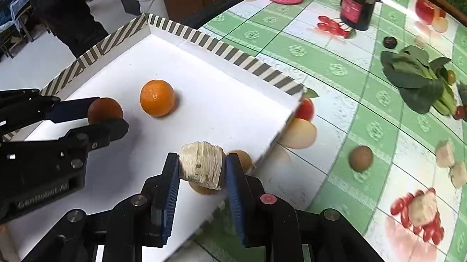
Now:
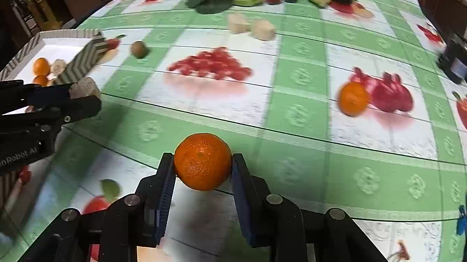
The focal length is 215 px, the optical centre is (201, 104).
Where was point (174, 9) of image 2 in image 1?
[373, 75]
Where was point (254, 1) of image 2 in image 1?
[449, 112]
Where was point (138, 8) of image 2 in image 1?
[313, 36]
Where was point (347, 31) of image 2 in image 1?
out of view
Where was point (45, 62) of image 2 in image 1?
[170, 95]
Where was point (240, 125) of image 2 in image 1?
out of view
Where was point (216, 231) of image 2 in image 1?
out of view
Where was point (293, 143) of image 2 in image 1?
out of view
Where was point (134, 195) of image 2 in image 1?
on the gripper
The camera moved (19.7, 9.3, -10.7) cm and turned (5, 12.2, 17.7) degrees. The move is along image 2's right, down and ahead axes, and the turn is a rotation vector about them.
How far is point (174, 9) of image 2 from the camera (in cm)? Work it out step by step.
Same point in image 1: (373, 75)
Lens distortion: too large to triangulate
Estimated depth ≈ 35.4 cm
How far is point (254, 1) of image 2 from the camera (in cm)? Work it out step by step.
Same point in image 1: (449, 112)
Lens distortion: too large to triangulate
Estimated depth ≈ 30.4 cm
